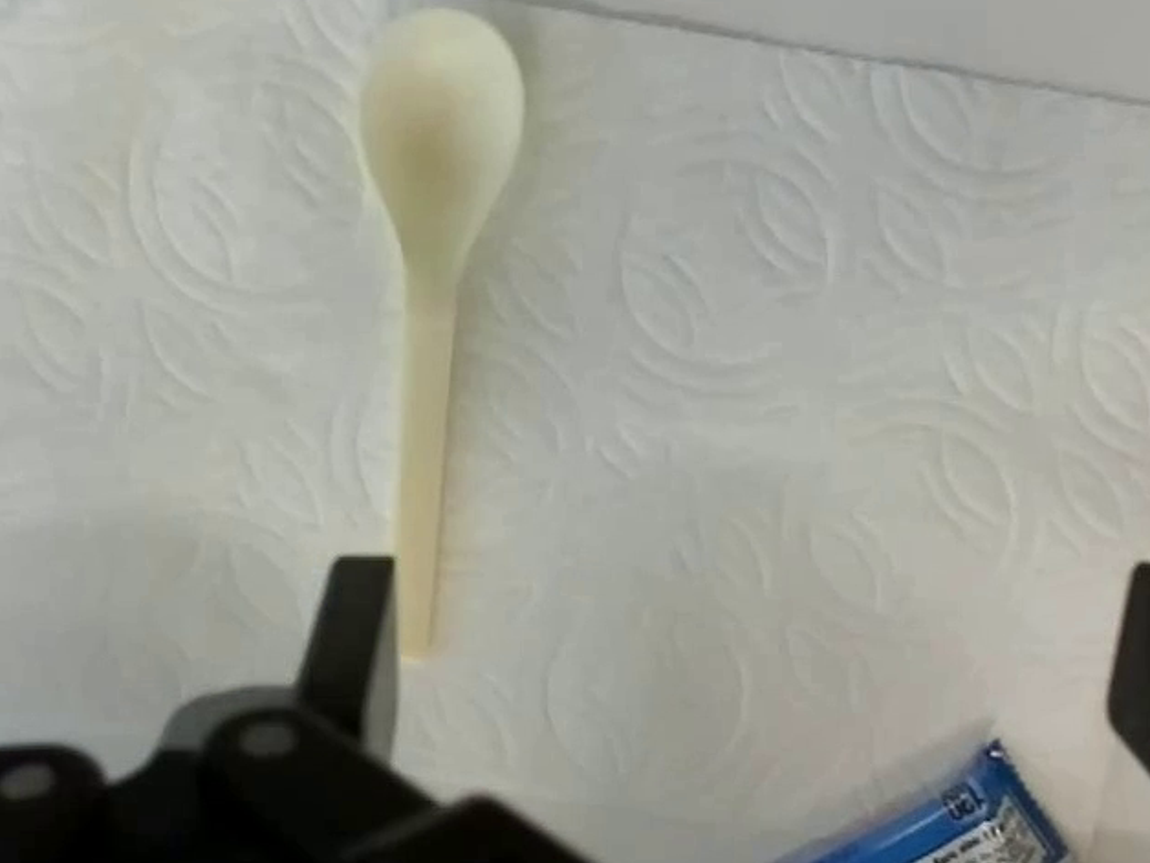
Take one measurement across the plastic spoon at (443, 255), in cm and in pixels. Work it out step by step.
Actual size ~ 11.5 cm
Edge pixels: (443, 8), (443, 530)
Size in pixels = 530 - 8 = 522 px
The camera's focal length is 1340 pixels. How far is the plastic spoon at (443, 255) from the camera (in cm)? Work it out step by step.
Depth = focal length * actual size / size in pixels = 1340 * 11.5 / 522 = 29.5 cm
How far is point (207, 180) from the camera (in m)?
0.296
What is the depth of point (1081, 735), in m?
0.318
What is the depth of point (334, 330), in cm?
30.2
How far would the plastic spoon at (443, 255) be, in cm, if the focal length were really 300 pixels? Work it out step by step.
Depth = focal length * actual size / size in pixels = 300 * 11.5 / 522 = 6.6 cm
